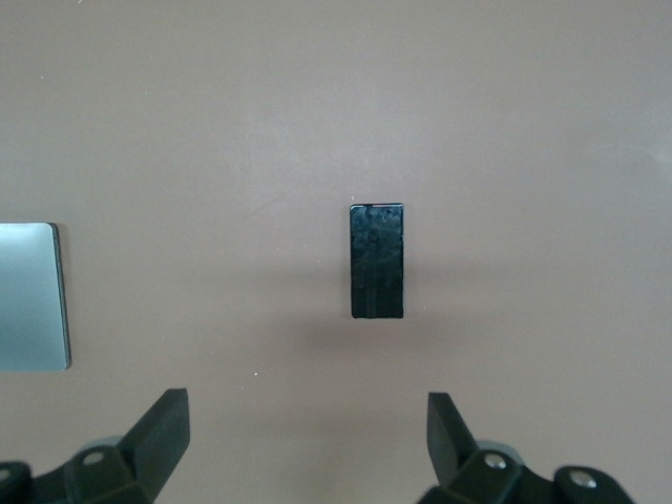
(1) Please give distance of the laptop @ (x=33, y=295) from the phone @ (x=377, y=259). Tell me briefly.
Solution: The distance separating the laptop @ (x=33, y=295) and the phone @ (x=377, y=259) is roughly 48.1 centimetres.
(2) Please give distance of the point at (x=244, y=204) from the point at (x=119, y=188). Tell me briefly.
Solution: The distance separating the point at (x=244, y=204) and the point at (x=119, y=188) is roughly 17.2 centimetres.
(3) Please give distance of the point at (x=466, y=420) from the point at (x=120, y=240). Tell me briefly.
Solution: The distance separating the point at (x=466, y=420) and the point at (x=120, y=240) is roughly 55.0 centimetres.
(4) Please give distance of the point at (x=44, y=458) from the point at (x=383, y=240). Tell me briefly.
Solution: The distance separating the point at (x=44, y=458) and the point at (x=383, y=240) is roughly 59.6 centimetres.
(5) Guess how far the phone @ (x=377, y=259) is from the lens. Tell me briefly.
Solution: The distance from the camera to the phone @ (x=377, y=259) is 55.4 centimetres.
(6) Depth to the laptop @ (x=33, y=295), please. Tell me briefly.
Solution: Along the camera's viewing axis, the laptop @ (x=33, y=295) is 56.0 centimetres out.
